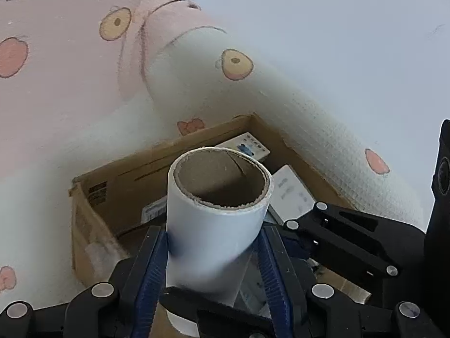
In reality, the white cardboard tube seen at column 218, row 228 is 4 centimeters wide.
The white cardboard tube seen at column 218, row 228 has a depth from the camera of 11 centimeters.
